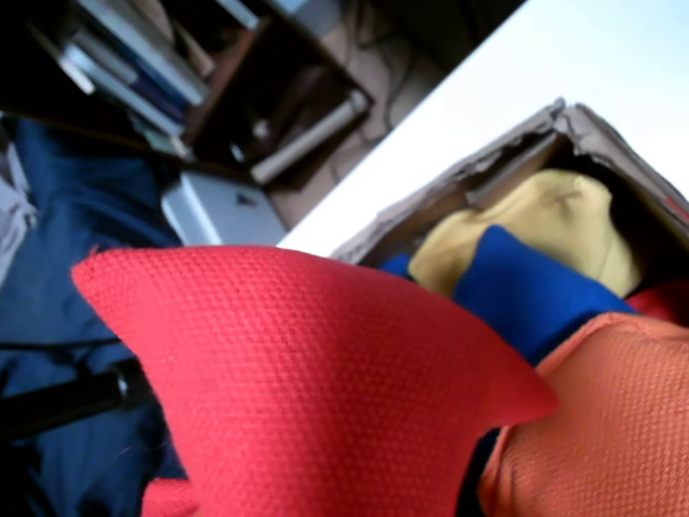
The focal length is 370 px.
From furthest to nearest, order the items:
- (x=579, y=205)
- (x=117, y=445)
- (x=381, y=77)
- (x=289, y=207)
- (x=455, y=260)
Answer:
(x=289, y=207), (x=381, y=77), (x=117, y=445), (x=455, y=260), (x=579, y=205)

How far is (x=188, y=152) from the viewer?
24.05 inches

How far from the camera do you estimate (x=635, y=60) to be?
0.460 ft

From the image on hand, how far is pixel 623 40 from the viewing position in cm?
14.2

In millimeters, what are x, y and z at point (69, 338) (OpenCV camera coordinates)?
(-345, 95, 474)

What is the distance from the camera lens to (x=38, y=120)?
47.0cm

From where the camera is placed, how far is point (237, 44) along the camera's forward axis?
53.0 cm

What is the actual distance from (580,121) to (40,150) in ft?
2.412

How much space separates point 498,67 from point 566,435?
148mm

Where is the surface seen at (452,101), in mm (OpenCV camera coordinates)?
(50, -73, 170)

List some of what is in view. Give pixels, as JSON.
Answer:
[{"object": "bag", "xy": [313, 376]}]

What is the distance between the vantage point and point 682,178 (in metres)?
0.135

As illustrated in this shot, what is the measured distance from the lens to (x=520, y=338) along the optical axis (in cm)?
10.8

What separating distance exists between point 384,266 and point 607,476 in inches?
3.98

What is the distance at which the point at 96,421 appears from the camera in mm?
394

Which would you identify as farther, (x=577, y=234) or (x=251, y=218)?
(x=251, y=218)

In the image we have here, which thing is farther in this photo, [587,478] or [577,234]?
[577,234]

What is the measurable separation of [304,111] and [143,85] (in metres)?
0.251
